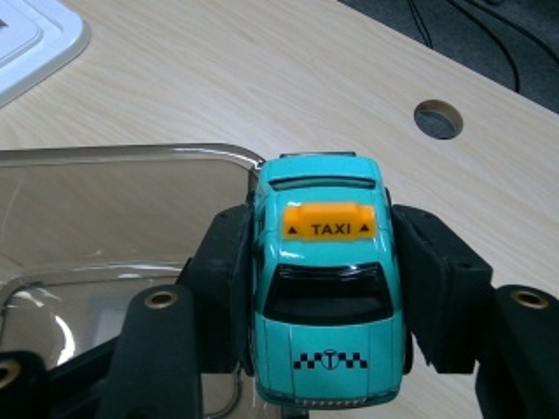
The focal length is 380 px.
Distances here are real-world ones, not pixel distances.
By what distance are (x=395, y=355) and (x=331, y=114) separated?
0.317m

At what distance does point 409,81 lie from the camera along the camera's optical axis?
391mm

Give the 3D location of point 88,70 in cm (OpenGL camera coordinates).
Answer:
(-19.1, 13.9, -38.3)

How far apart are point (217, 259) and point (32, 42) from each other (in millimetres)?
431

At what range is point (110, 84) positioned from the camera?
37.6 cm

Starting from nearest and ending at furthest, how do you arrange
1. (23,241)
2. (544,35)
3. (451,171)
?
(23,241)
(451,171)
(544,35)

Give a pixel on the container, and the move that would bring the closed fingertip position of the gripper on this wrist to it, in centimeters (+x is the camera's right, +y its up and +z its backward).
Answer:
(51,229), offset (-16.0, -0.7, -13.8)

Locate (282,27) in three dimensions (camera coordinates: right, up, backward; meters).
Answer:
(0.003, 0.202, -0.418)

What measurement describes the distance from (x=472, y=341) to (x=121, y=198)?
0.654 ft

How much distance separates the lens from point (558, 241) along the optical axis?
318 mm

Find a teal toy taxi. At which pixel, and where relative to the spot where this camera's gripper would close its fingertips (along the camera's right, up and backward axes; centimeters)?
(325, 288), offset (-0.2, -1.0, 3.3)

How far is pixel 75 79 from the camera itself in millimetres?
378

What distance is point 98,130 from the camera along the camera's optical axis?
1.158 feet

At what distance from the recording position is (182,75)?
384 mm

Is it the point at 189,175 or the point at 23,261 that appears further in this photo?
the point at 23,261

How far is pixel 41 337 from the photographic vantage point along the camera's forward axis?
276 millimetres

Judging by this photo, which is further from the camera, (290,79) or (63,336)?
(290,79)

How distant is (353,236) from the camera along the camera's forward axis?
8.1 cm

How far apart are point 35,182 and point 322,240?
0.183 metres
